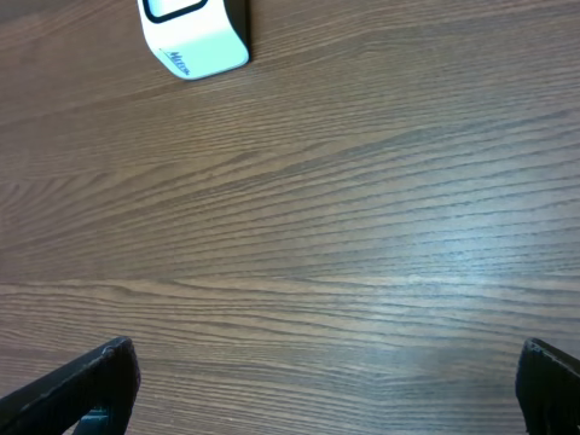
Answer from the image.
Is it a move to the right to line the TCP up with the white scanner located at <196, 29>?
nope

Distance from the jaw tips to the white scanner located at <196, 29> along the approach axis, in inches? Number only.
12.5

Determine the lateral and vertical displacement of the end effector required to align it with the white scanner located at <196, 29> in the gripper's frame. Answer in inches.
left 4.7, up 3.1

